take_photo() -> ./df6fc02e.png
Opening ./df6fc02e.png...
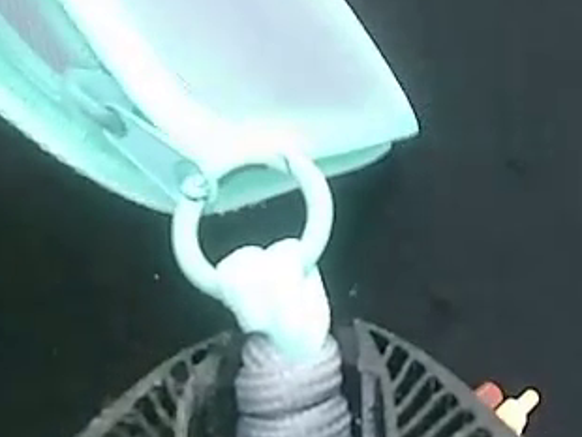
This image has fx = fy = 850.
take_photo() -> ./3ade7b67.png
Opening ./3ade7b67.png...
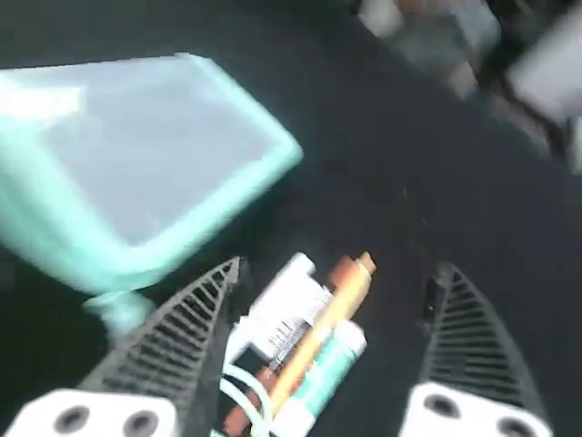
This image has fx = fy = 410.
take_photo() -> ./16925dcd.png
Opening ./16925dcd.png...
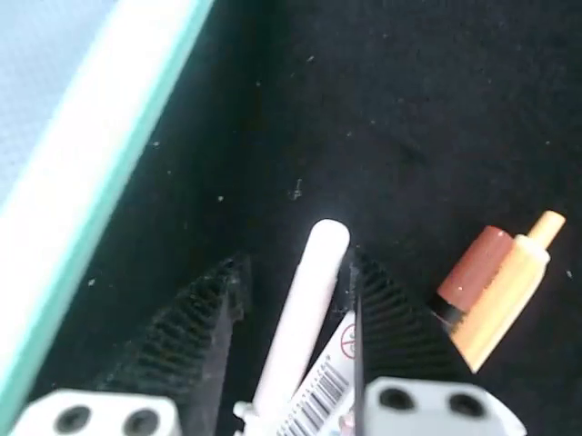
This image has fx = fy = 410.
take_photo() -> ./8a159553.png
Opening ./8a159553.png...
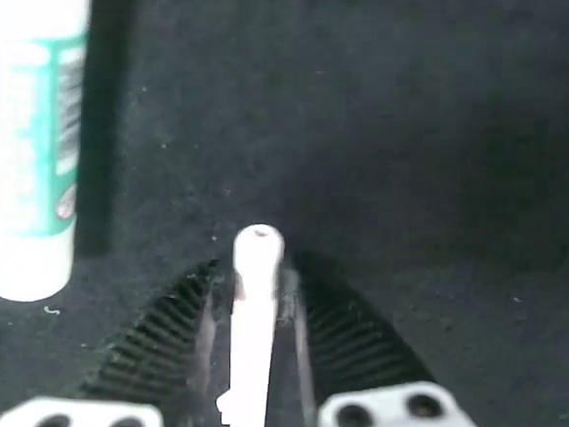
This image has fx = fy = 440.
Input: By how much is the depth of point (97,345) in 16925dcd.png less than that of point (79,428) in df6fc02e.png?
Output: 11.2 cm
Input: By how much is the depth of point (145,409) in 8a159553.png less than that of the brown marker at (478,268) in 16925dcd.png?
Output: 4.5 cm
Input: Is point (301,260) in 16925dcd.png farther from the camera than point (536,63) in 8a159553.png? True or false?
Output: True
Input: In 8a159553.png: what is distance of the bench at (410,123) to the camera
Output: 9.9 cm
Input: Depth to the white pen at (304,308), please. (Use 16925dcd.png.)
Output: 12.6 cm
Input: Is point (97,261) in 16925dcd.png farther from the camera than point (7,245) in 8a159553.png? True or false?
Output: True
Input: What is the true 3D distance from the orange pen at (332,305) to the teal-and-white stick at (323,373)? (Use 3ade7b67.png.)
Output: 4.5 cm
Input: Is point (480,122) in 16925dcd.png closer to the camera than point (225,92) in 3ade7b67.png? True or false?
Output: True
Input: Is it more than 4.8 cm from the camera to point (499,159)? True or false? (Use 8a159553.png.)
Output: True
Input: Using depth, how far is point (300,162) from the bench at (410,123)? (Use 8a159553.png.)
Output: 2.7 cm
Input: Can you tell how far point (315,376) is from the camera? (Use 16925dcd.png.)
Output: 12.7 cm
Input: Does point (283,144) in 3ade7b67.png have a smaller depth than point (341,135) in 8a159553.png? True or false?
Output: False
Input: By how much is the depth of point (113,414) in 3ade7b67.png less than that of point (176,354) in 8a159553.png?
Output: 2.1 cm
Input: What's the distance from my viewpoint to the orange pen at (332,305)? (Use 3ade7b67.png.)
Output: 28.1 cm
